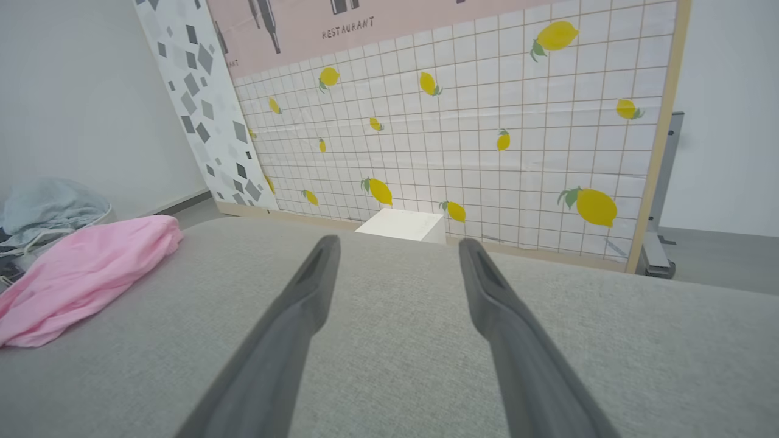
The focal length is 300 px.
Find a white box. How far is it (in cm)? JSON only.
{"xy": [405, 225], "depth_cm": 87.1}
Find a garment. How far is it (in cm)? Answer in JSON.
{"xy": [84, 268], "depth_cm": 33.0}
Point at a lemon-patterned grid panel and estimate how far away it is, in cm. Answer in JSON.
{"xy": [487, 121], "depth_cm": 70.7}
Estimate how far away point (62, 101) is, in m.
1.356
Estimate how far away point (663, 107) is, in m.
0.531
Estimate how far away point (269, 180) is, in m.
1.274
